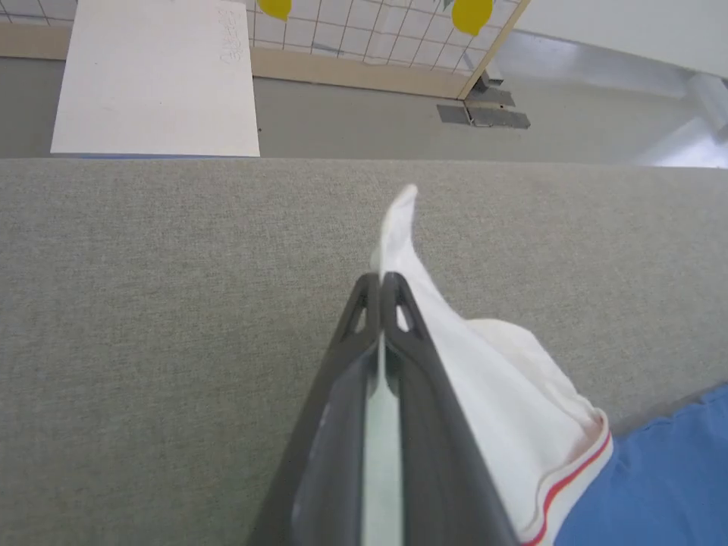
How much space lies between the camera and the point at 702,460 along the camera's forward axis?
0.679ft

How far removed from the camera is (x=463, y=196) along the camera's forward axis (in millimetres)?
244

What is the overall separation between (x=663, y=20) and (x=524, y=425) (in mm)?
1247

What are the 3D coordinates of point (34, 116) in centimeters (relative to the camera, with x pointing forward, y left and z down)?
(52.7, 49.0, -23.2)

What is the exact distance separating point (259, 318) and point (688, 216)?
375mm

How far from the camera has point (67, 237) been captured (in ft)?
0.539

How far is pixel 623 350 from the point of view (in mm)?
226

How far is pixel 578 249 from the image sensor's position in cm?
25.3

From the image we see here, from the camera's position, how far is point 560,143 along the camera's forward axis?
0.863m

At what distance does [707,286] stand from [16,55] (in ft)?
3.079

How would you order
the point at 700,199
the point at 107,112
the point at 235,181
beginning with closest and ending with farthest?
the point at 235,181
the point at 700,199
the point at 107,112

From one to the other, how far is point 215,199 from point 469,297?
148mm

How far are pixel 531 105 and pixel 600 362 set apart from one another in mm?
855

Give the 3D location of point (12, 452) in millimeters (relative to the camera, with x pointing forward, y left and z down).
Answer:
(129, 126, 65)

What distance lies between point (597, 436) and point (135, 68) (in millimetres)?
592

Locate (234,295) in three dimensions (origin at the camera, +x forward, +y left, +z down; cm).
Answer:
(17.4, 6.0, 1.0)

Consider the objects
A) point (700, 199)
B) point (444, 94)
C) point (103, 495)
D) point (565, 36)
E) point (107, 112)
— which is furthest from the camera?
point (565, 36)

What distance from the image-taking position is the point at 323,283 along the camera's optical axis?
18.8cm

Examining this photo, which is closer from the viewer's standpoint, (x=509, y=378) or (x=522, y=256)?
(x=509, y=378)

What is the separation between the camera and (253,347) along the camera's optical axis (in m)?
0.166

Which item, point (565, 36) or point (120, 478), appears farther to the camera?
point (565, 36)

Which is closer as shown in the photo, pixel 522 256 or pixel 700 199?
pixel 522 256

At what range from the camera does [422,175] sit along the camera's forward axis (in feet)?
0.795
